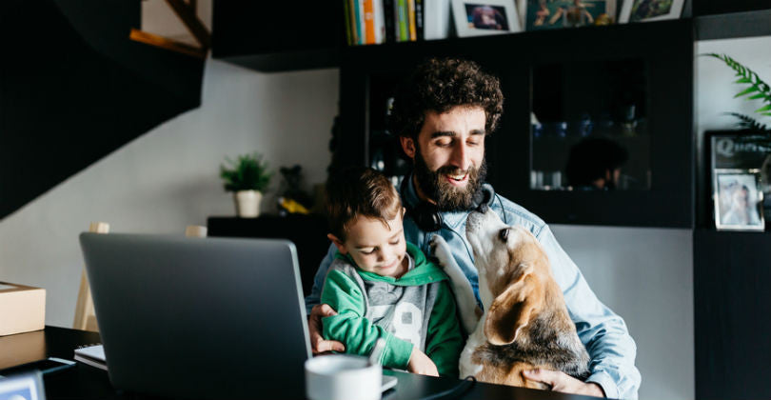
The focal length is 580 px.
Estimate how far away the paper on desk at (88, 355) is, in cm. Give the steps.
Edge pixels: (73, 357), (106, 357)
True size ≈ 6.8 cm
Apparent size = 106 − 73 = 33 px
Distance from the camera = focal length × true size / apparent size = 580 × 6.8 / 33 = 119.5 cm
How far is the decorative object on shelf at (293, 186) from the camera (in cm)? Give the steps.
Edge pixels: (296, 164), (296, 214)
True size ≈ 24.8 cm
Apparent size = 214 − 164 = 50 px
Distance from the camera = focal length × true size / apparent size = 580 × 24.8 / 50 = 287.7 cm
